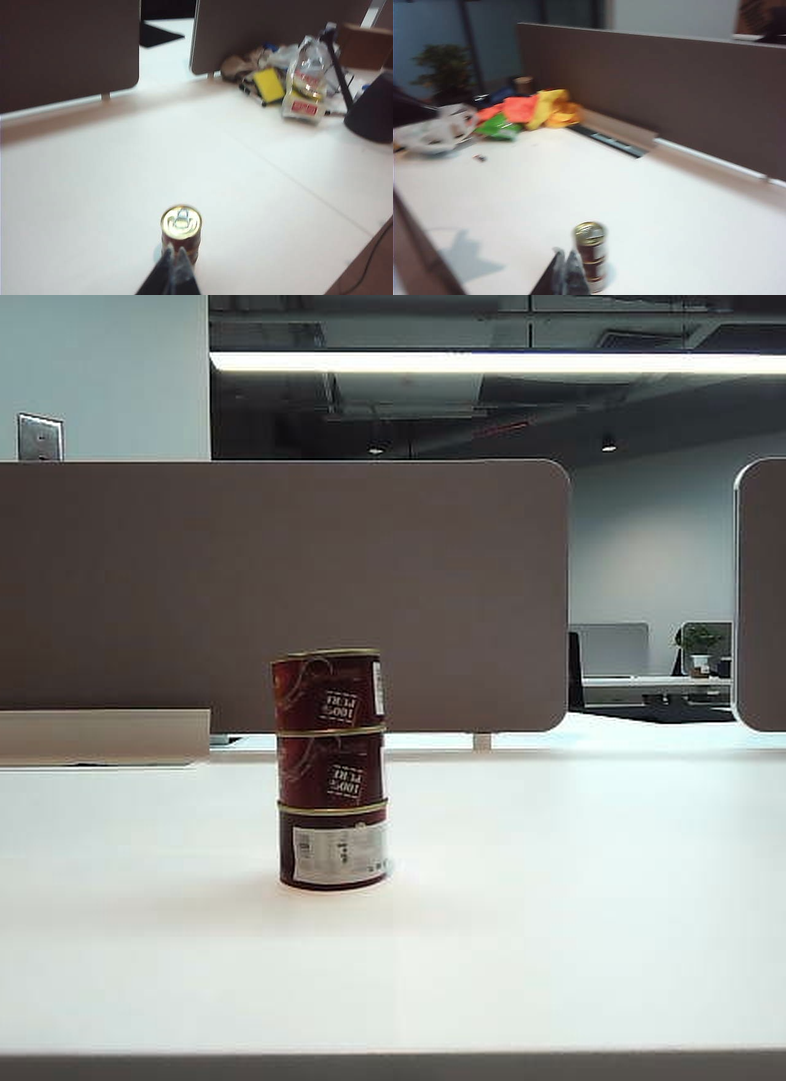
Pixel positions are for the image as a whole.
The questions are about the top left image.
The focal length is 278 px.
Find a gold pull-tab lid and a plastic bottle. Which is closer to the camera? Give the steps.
Gold pull-tab lid: at (182, 220), depth ≈ 36.6 cm
Plastic bottle: at (305, 79), depth ≈ 85.7 cm
Comparison: 36.6 < 85.7
Closer: gold pull-tab lid
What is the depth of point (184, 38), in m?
1.341
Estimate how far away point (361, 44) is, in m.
1.277
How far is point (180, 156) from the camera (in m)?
0.637
